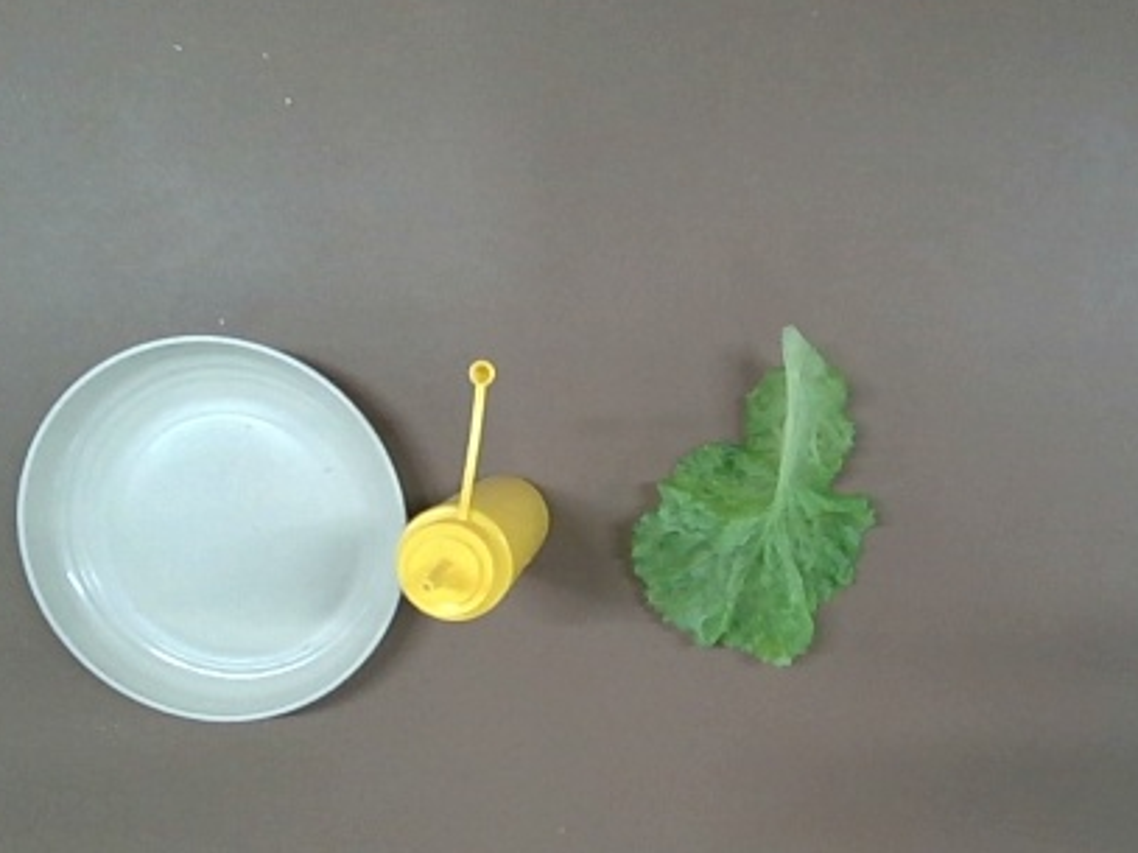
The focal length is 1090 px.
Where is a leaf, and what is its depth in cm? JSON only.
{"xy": [747, 543], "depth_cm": 55.5}
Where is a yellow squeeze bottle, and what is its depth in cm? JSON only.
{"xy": [468, 546], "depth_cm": 42.3}
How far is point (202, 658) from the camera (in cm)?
57.5
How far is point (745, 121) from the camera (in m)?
0.542
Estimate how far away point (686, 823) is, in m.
0.603
